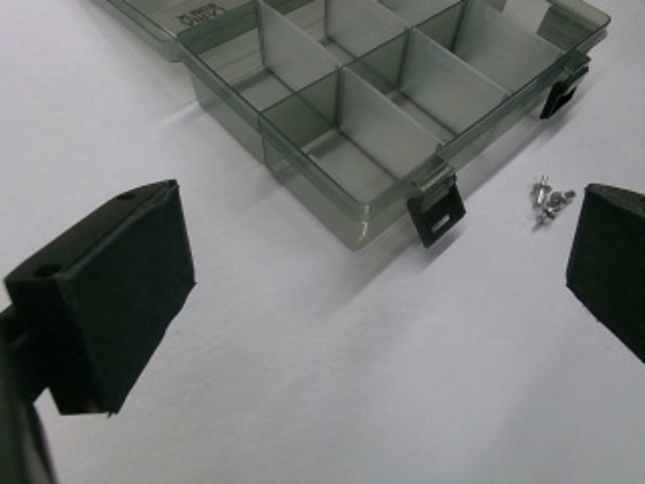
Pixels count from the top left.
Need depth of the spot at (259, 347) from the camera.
7.0 inches
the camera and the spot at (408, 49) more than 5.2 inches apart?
yes
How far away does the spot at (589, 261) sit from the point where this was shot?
3.3 inches
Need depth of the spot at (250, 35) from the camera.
9.5 inches
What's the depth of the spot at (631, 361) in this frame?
7.0 inches
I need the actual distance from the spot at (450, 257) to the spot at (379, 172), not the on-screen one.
2.3 inches
